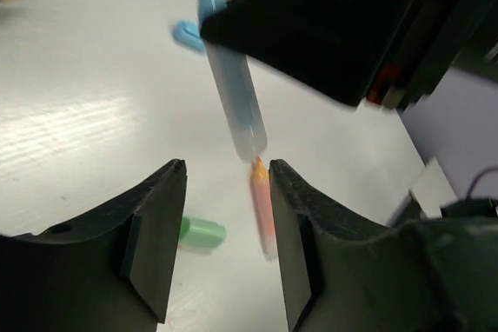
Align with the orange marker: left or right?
Right

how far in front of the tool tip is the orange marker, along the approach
10.7cm

